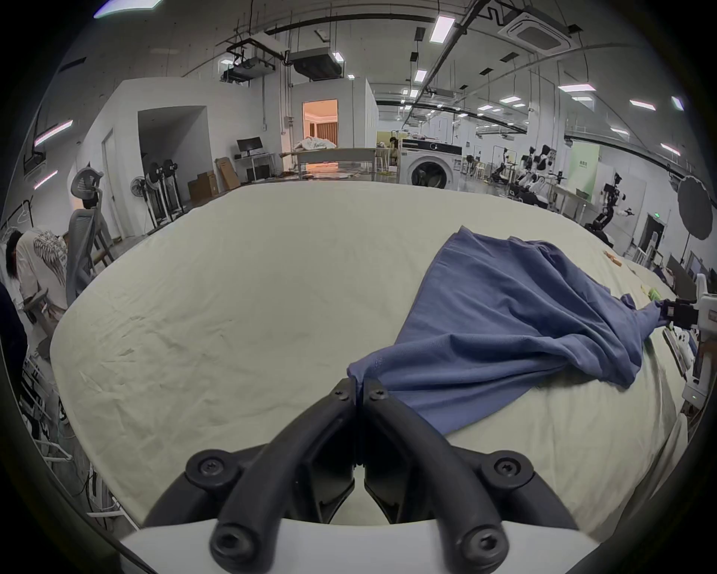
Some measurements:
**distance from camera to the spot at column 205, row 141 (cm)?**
Roughly 328.2 cm.

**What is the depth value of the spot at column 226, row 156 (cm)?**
Roughly 398.2 cm.

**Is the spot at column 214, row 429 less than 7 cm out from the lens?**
No.

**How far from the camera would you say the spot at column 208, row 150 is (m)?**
Roughly 3.437 m.

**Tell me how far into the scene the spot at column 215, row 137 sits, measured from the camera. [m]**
Roughly 3.434 m.

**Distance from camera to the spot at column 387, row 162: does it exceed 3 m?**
Yes.

